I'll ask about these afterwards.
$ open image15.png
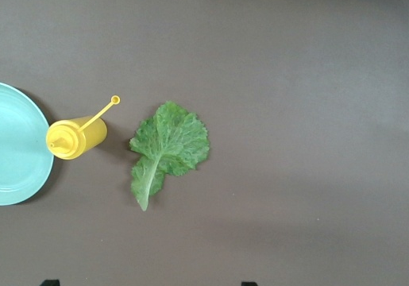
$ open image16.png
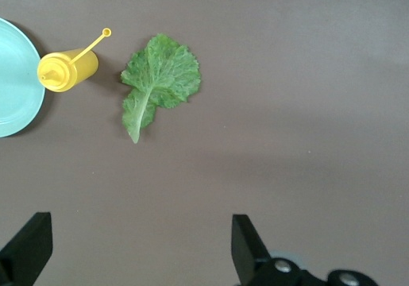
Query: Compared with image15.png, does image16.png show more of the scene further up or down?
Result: down
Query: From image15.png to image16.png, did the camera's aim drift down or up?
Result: down
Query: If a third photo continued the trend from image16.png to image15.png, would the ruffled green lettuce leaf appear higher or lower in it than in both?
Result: lower
